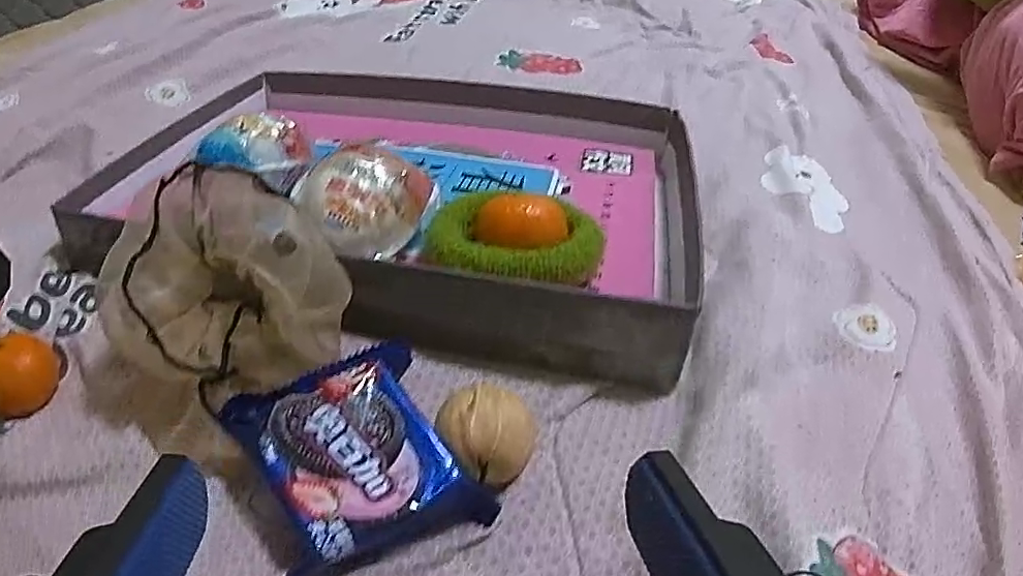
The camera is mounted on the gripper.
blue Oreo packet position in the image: (355, 462)
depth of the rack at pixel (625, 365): Not in view.
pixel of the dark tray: (531, 333)
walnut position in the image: (487, 418)
